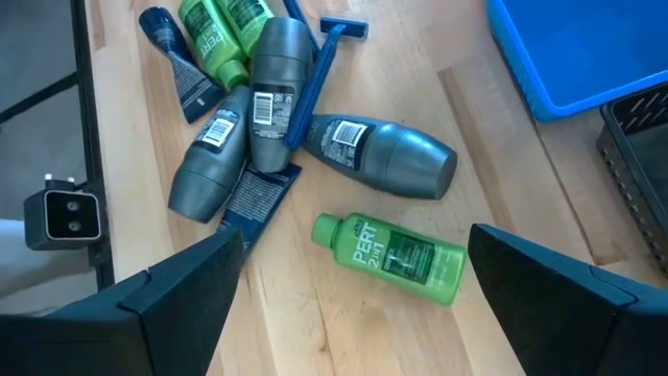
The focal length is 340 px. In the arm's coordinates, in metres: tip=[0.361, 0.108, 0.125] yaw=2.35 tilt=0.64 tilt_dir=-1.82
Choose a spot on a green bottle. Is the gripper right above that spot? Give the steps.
Green bottle: at (391, 257)
Where the gripper would land: (412, 247)
Error right in the picture ~ -0.013 m
Error up in the picture ~ -0.006 m
Picture right, in the arm's axes = (cos(yaw), sin(yaw)) = (cos(2.35), sin(2.35)) = (-0.703, 0.711)
Picture up, in the arm's axes = (-sin(yaw), cos(yaw)) = (-0.711, -0.703)
Move = error right * picture right + error up * picture up = -0.013 * (-0.703, 0.711) + (-0.006) * (-0.711, -0.703) = (0.013, -0.005) m
New position = tip + move = (0.361, 0.108) + (0.013, -0.005) = (0.374, 0.103) m
Length of the move = sqrt(0.013**2 + (-0.005)**2) = 0.014 m
Lined up (within 0.02 m)? 0.014 < 0.02, so yes
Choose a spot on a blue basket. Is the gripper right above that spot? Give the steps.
Blue basket: at (579, 47)
Where the gripper would land: (412, 247)
Error right in the picture ~ 0.108 m
Error up in the picture ~ 0.129 m
Picture right, in the arm's axes = (cos(yaw), sin(yaw)) = (cos(2.35), sin(2.35)) = (-0.703, 0.711)
Picture up, in the arm's axes = (-sin(yaw), cos(yaw)) = (-0.711, -0.703)
Move = error right * picture right + error up * picture up = 0.108 * (-0.703, 0.711) + 0.129 * (-0.711, -0.703) = (-0.168, -0.014) m
New position = tip + move = (0.361, 0.108) + (-0.168, -0.014) = (0.193, 0.094) m
Length of the move = sqrt((-0.168)**2 + (-0.014)**2) = 0.169 m
Lined up (within 0.02 m)? 0.169 >= 0.02, so no
